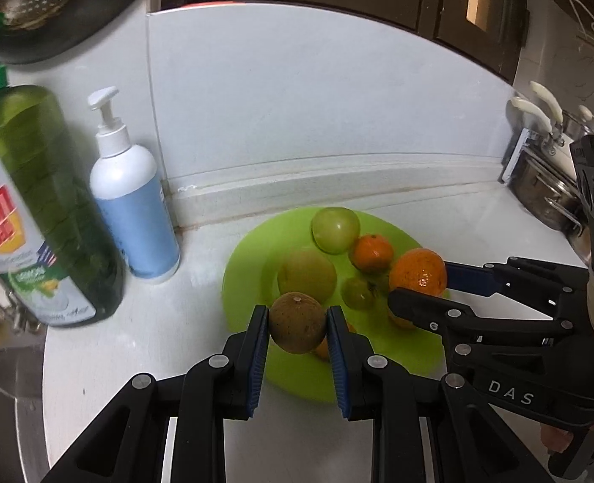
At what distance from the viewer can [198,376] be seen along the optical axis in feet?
0.214

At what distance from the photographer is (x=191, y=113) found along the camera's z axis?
0.730 ft

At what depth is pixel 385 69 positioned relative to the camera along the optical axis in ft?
0.843

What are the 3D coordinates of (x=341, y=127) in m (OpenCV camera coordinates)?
(0.056, -0.143, 0.300)

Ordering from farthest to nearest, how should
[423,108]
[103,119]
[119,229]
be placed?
[423,108], [119,229], [103,119]

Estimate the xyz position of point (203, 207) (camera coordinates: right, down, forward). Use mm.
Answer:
(-109, -40, 289)

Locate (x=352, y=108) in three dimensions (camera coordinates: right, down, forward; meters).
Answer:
(0.068, -0.164, 0.285)

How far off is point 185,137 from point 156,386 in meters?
0.244

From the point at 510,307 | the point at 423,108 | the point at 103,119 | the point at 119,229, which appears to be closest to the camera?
the point at 103,119

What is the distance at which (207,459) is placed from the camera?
3.8 centimetres

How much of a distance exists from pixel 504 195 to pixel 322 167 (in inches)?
18.70

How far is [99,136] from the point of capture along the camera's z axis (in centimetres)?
13.6

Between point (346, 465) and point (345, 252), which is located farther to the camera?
point (345, 252)

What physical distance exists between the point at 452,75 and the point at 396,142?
0.504 ft

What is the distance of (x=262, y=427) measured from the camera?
0.153m

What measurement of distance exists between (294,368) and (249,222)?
19.0 centimetres

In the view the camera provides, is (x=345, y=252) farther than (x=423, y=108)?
No

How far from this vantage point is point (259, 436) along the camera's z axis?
14.8 centimetres

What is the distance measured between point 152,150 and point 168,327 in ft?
0.587

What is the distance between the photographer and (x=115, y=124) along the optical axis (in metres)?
0.141

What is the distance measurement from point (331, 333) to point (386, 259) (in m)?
0.164

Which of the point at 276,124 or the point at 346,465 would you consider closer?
the point at 346,465

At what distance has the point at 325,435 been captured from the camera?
151 millimetres
